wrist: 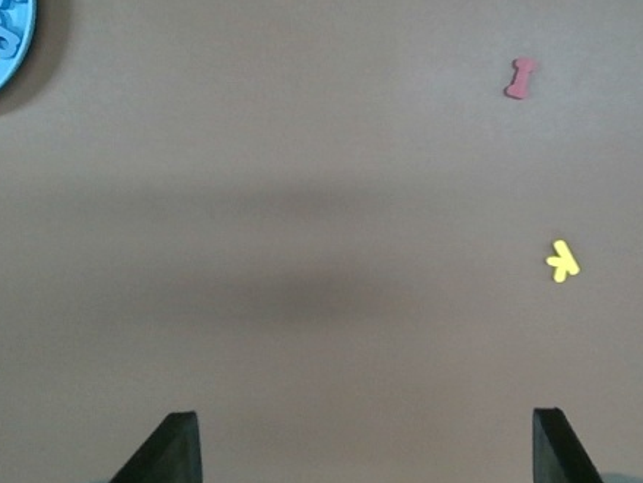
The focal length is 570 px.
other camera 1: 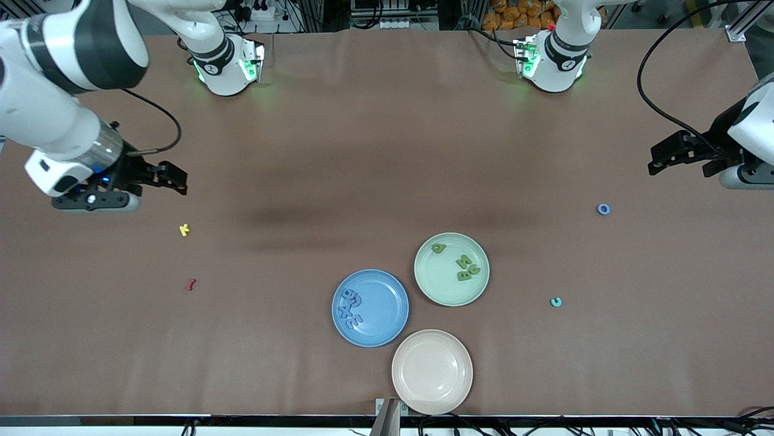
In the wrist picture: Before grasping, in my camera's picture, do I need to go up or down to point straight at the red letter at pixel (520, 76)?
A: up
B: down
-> A
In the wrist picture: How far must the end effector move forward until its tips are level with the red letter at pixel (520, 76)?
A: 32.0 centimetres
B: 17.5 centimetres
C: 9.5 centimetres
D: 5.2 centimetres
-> A
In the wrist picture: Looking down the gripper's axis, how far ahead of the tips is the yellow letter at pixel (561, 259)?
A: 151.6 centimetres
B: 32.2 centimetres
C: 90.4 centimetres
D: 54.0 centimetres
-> B
